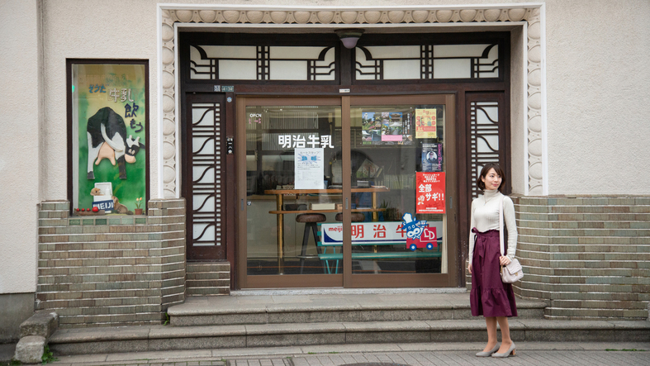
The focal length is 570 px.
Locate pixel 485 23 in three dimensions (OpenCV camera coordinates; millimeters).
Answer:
(1999, -1989, 7098)

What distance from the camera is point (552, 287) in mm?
6785

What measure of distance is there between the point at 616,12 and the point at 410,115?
277 cm

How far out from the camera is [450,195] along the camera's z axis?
7730 mm

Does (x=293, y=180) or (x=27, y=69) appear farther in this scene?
(x=293, y=180)

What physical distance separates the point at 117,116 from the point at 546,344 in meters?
5.63

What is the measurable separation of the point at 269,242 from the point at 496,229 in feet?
10.5

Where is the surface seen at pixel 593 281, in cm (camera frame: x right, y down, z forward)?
(320, 117, 679)

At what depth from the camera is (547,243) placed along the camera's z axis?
679 centimetres

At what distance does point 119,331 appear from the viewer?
624 centimetres

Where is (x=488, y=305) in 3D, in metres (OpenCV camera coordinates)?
(1.64, 1.23, 5.70)

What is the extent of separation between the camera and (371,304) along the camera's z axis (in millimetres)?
6738

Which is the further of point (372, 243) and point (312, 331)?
point (372, 243)

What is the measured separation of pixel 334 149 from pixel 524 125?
2467 millimetres

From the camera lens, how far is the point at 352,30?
24.0 feet

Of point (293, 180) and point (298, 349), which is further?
point (293, 180)

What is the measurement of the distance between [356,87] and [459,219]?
7.41ft

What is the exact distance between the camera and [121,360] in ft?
19.2

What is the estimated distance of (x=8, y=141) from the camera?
247 inches

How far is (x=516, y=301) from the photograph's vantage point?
6840mm

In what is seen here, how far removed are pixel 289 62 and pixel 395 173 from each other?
6.81 ft
